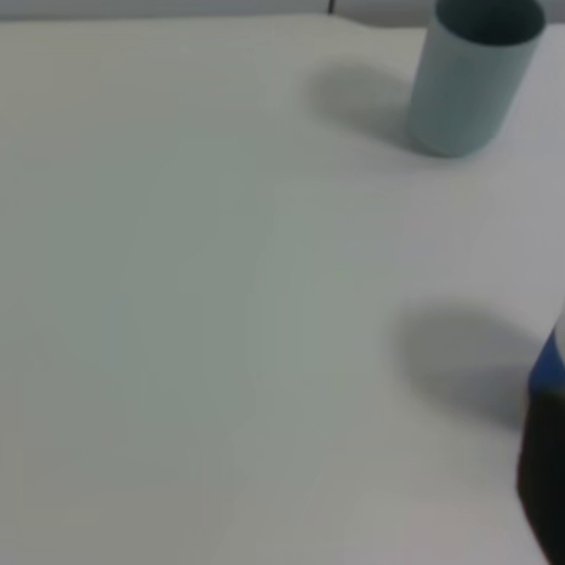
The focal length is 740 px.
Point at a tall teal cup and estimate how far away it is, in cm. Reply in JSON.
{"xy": [474, 67], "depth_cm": 46.9}
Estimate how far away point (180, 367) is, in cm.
42.8
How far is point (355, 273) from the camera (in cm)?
46.4
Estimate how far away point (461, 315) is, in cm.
44.2
